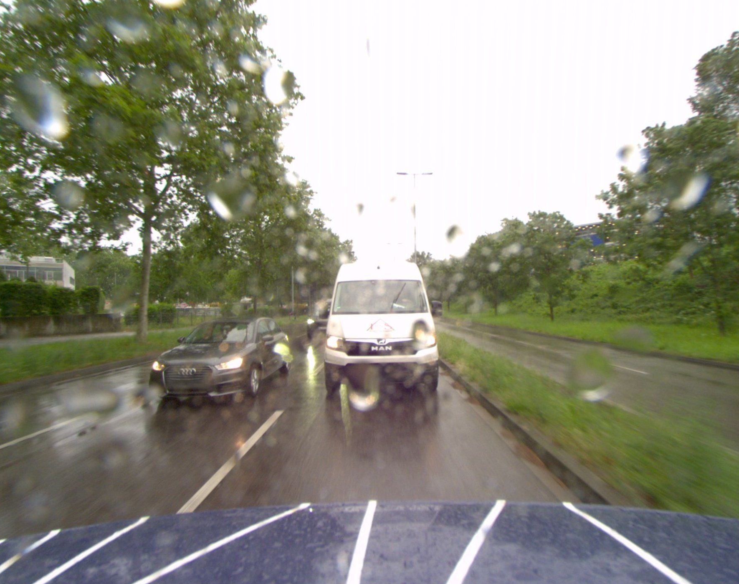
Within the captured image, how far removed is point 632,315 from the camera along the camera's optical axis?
2550cm

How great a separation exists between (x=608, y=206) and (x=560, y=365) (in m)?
10.3

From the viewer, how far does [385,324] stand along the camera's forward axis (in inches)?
258

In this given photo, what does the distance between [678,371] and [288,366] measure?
12559 millimetres

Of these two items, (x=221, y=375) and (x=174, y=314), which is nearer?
(x=221, y=375)

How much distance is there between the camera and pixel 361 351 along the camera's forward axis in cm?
604

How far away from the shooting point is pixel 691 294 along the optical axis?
77.9 feet

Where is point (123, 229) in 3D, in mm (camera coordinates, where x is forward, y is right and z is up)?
(18968, -12047, 2995)

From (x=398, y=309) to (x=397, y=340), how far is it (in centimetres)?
150

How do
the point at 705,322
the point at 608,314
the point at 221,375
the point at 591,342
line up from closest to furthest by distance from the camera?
the point at 221,375
the point at 591,342
the point at 705,322
the point at 608,314

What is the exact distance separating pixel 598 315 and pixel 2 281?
1556 inches

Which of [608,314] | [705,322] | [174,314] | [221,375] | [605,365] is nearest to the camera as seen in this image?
[221,375]

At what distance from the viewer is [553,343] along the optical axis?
18.0 metres

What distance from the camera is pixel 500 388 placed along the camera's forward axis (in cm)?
578

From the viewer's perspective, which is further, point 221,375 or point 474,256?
point 474,256

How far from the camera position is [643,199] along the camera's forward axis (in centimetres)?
1520

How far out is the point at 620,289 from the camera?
3139 cm

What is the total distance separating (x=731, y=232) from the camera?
1356 centimetres

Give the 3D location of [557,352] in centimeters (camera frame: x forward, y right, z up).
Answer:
(1400, 701, -229)

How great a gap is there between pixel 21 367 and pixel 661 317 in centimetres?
2993

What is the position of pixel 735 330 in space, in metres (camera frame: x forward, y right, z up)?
(14.86, 14.52, -1.54)

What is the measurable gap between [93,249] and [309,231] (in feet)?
50.2

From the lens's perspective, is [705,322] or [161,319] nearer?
[705,322]
